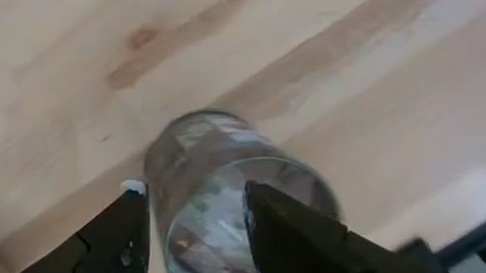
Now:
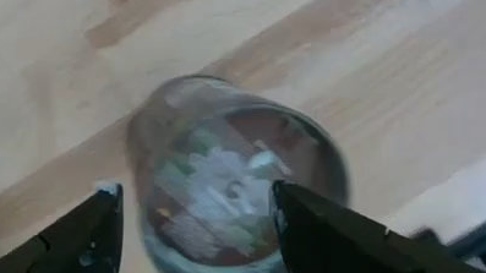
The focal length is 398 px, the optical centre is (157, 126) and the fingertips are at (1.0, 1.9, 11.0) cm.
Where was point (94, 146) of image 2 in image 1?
[116, 174]
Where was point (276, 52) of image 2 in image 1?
[277, 85]
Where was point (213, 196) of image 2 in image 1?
[224, 228]
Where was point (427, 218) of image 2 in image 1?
[418, 228]
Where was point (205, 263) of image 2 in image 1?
out of view
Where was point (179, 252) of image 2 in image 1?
out of view
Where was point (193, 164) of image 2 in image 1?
[207, 202]
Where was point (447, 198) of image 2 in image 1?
[436, 209]
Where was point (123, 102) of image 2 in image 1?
[140, 134]
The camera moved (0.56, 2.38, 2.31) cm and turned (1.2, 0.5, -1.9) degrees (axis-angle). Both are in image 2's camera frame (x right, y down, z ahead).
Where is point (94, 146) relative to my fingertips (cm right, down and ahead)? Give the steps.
In image 1: (116, 174)
Lens distortion: small
With the camera's turn undone = (116, 174) rotated by (-1.2, -0.5, 1.9) degrees = (111, 181)
Parallax in y = 181 - 146 = 35 px
Pixels from centre = 181 - 126 = 55 px
Depth = (focal length · move down - pixels from centre · move ahead) / parallax = (398 · 2.38 - 55 · 2.31) / 35 = (947.24 - 127.05) / 35 = 820.19 / 35 = 23.4 cm
Right of the camera = (x - centre x) · depth / focal length = (94 - 157) · 23.4 / 398 = -3.7 cm
Down from the camera = (y - centre y) · depth / focal length = (146 - 126) · 23.4 / 398 = 1.2 cm
From the fingertips = (right, down, depth) - fingertips = (-3.7, 1.2, 23.4) - (1.0, 1.9, 11.0) = (-4.7, -0.7, 12.4) cm
Would closing now pinch that exact spot? no
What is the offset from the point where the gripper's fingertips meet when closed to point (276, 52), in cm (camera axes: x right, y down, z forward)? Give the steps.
In image 1: (277, 85)
Lens distortion: small
With the camera's turn undone = (277, 85) rotated by (-1.2, -0.5, 1.9) degrees = (274, 97)
Parallax in y = 97 - 52 = 45 px
Pixels from centre = 97 - 126 = -29 px
Depth = (focal length · move down - pixels from centre · move ahead) / parallax = (398 · 2.38 - (-29) · 2.31) / 45 = (947.24 - (-66.99)) / 45 = 1014.23 / 45 = 22.5 cm
Right of the camera = (x - centre x) · depth / focal length = (276 - 157) · 22.5 / 398 = 6.7 cm
Down from the camera = (y - centre y) · depth / focal length = (52 - 126) · 22.5 / 398 = -4.2 cm
From the fingertips = (right, down, depth) - fingertips = (6.7, -4.2, 22.5) - (1.0, 1.9, 11.0) = (5.7, -6.1, 11.5) cm
Would closing now pinch that exact spot? no
